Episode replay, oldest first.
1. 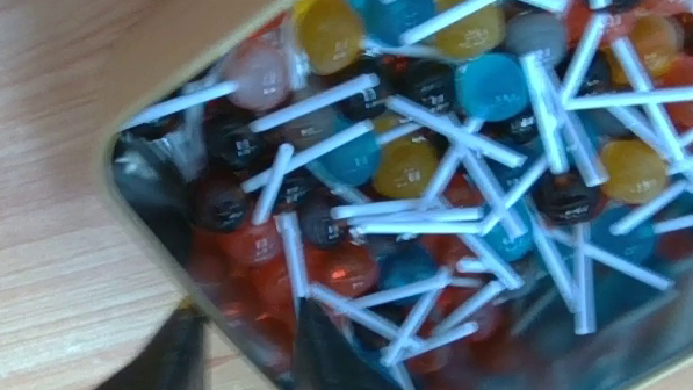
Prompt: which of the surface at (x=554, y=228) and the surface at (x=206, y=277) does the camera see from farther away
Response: the surface at (x=554, y=228)

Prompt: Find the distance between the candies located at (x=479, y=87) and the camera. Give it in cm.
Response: about 15.7 cm

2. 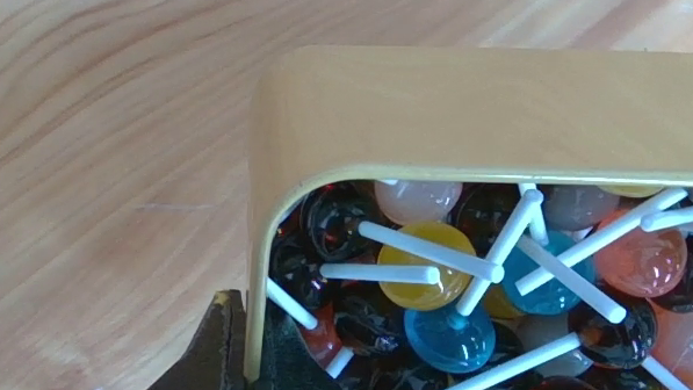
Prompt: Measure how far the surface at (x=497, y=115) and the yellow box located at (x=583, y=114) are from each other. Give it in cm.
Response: about 1.4 cm

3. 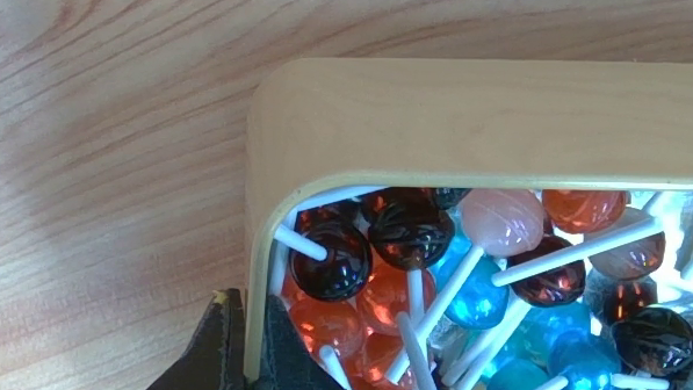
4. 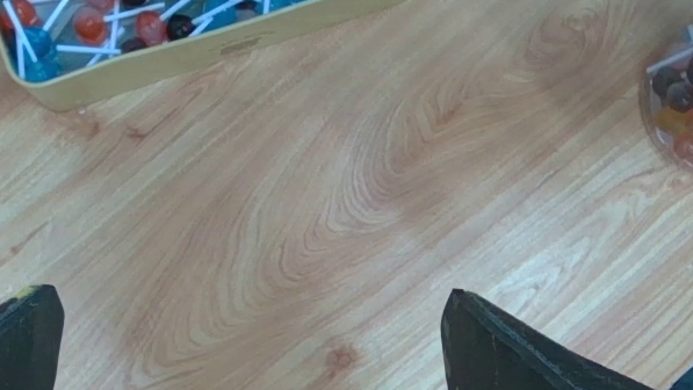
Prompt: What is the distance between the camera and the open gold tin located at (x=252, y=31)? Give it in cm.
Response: about 31.7 cm

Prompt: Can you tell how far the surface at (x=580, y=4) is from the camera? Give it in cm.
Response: about 38.7 cm

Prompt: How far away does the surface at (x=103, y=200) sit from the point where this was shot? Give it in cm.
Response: about 33.7 cm

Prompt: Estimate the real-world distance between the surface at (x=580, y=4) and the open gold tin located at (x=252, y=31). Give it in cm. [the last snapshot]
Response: about 17.0 cm

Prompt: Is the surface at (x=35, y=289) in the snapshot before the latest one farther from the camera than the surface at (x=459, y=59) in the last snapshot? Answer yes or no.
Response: no

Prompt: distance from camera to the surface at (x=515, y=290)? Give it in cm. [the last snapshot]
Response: about 37.2 cm

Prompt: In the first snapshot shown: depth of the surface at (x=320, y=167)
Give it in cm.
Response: about 15.7 cm

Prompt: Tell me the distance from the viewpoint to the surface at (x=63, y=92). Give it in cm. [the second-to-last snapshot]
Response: about 15.0 cm

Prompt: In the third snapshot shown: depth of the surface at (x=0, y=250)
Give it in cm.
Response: about 16.1 cm

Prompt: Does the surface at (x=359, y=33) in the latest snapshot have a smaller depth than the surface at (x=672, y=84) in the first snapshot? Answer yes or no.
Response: no

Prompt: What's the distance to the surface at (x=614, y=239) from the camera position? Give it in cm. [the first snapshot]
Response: about 17.9 cm

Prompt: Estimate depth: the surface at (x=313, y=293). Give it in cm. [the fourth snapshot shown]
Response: about 35.3 cm

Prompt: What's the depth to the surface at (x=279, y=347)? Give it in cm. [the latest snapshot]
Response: about 34.8 cm

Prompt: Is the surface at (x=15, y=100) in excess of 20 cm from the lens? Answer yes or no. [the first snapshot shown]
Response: no

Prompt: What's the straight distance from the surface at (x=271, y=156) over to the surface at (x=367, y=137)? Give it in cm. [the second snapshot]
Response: about 1.5 cm

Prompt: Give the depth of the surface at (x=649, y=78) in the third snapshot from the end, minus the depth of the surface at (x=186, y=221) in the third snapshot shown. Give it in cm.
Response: -2.4 cm

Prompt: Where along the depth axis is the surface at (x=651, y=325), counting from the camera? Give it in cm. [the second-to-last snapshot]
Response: about 17.0 cm

